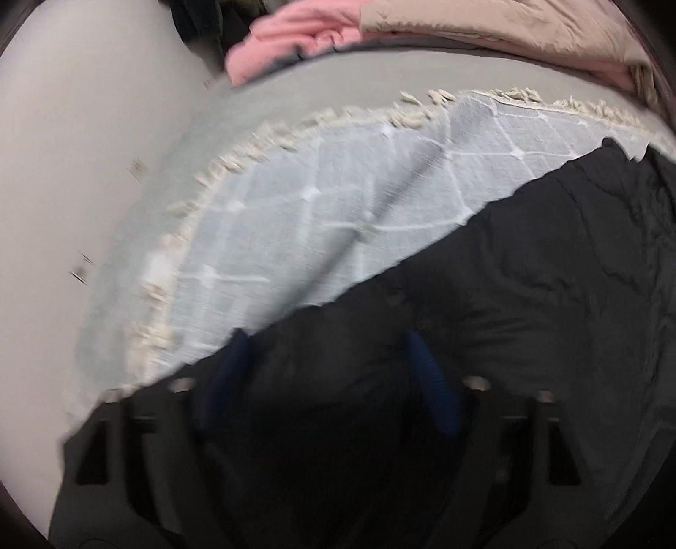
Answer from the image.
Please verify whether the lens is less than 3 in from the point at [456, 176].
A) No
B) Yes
A)
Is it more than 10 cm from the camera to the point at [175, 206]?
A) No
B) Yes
B)
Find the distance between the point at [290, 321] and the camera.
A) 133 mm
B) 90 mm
A)
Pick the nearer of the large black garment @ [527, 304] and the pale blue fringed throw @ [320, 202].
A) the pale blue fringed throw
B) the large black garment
B)
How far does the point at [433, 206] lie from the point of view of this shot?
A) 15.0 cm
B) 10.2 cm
A)
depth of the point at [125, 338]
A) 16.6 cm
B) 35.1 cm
A)
